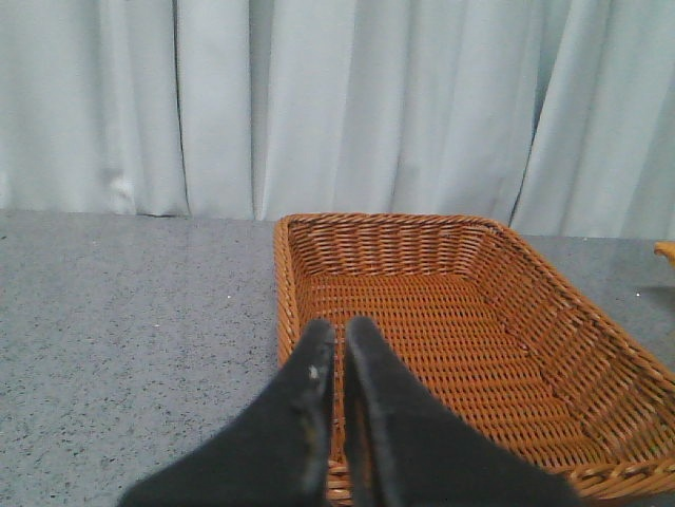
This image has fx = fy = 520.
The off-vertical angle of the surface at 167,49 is 2°.
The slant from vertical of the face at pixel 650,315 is 90°.
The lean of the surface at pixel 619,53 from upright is 4°.
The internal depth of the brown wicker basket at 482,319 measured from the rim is 5.5 cm.
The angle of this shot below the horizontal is 25°.
